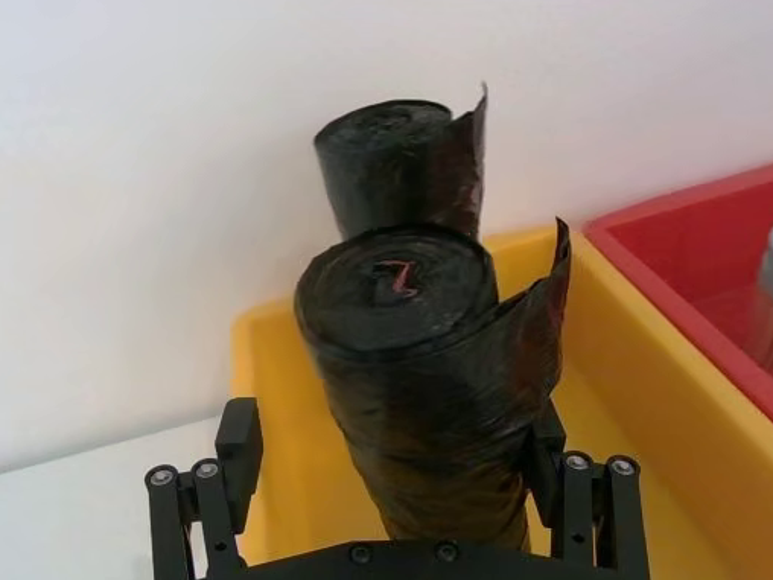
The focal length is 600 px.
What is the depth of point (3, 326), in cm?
28.5
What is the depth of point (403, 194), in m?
0.199
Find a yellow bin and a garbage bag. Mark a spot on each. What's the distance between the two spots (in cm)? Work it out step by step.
Yellow bin: at (753, 533), depth ≈ 20.8 cm
Garbage bag: at (400, 163), depth ≈ 19.4 cm
Difference across the image ≈ 17.6 cm
Depth difference = 20.8 - 19.4 = 1.4 cm
Total distance = √(difference across the image² + depth difference²) = √(17.6² + 1.4²) = 17.7 cm
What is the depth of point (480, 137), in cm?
20.8
